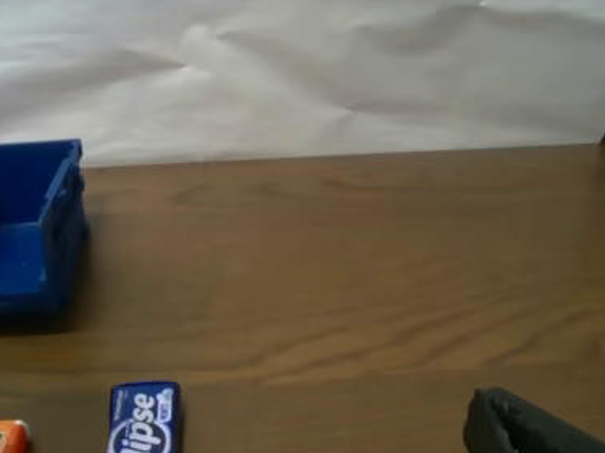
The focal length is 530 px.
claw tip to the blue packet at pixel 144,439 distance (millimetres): 187
